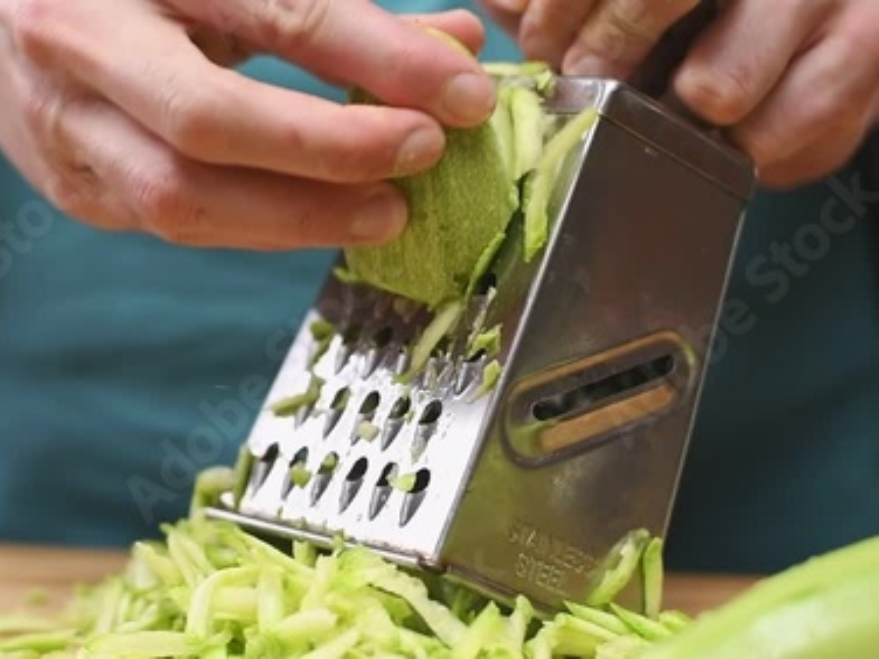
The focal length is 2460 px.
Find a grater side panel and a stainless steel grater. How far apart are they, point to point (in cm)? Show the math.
Grater side panel: pixel (583, 311), depth: about 75.7 cm
Stainless steel grater: pixel (550, 386), depth: about 75.6 cm
Offset in the image plane: about 2.5 cm
Depth offset = 75.7 - 75.6 = 0.1 cm
Distance = sqrt(offset in the image plane^2 + depth offset^2) = sqrt(2.5^2 + 0.1^2) = 2.5 cm
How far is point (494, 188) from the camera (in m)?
0.75
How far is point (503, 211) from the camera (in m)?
0.76
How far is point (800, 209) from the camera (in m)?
0.97
